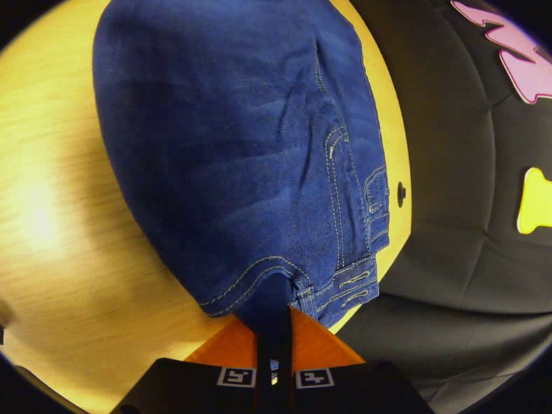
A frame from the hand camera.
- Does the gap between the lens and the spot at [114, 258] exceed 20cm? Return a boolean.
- False
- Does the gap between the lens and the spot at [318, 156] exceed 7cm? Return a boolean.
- True
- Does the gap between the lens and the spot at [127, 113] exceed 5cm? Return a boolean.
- True
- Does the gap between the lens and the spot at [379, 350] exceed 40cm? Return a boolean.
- True
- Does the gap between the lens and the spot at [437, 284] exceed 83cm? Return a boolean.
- False
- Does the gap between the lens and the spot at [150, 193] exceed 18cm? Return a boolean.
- False
